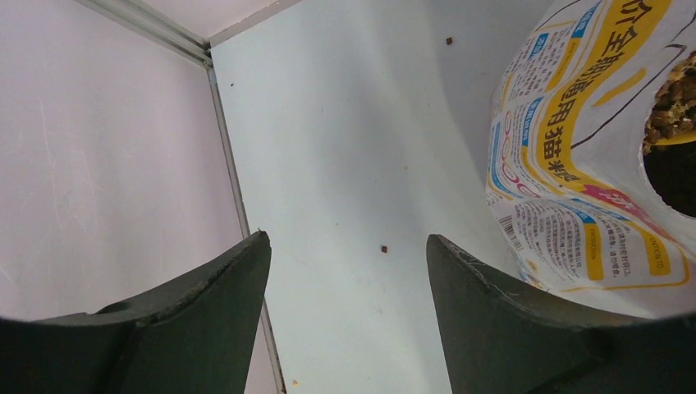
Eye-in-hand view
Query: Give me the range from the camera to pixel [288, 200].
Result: I'd say 52.4 centimetres.
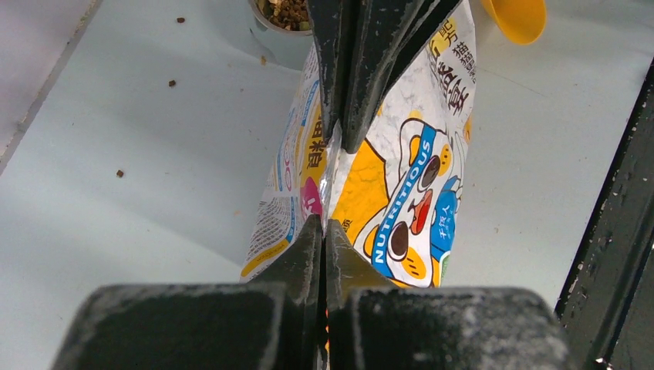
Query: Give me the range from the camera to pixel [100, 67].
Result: I'd say 45.4 centimetres.
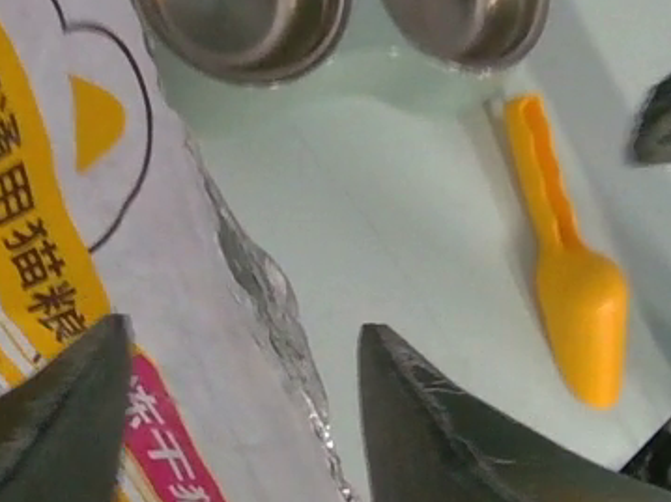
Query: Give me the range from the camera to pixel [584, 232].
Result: I'd say 61.5 centimetres.
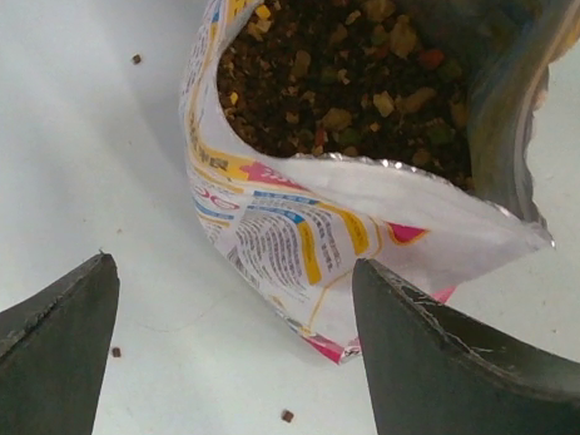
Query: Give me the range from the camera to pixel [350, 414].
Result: I'd say 46.4 centimetres.
